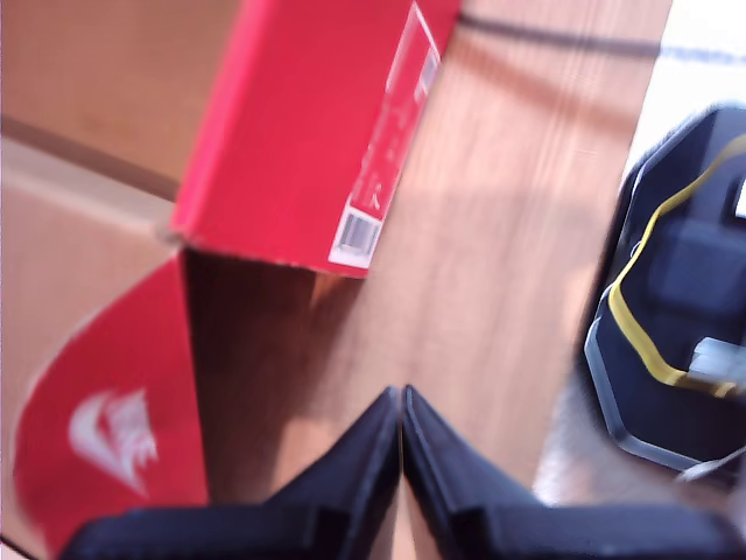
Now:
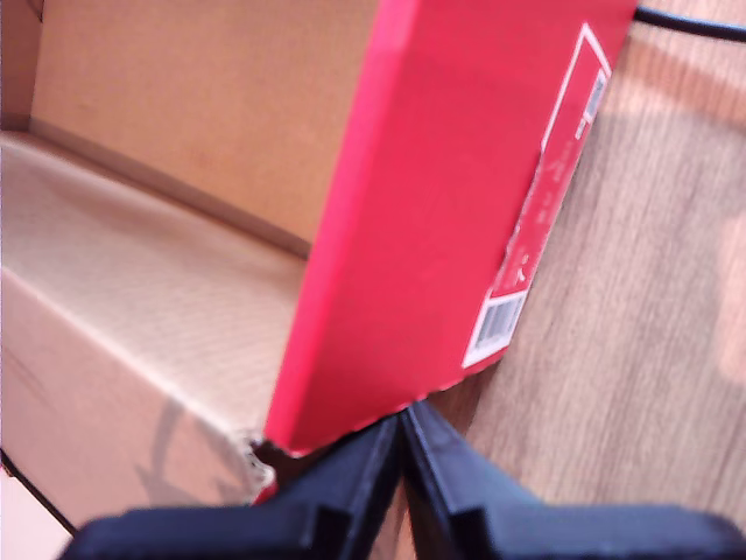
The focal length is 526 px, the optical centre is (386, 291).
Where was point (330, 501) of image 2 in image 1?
on the gripper
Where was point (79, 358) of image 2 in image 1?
out of view
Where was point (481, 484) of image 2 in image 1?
on the gripper
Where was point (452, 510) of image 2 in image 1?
on the gripper
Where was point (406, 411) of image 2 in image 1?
on the gripper
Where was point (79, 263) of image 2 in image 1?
out of view
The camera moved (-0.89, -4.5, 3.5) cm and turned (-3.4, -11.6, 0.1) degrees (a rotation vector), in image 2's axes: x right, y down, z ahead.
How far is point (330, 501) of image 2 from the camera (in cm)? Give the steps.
Match in image 1: it moves with the camera, so can't triangulate
Estimated depth ≈ 8.0 cm
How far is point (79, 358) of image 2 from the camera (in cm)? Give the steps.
Match in image 1: out of view, so can't triangulate
Estimated depth ≈ 10.8 cm
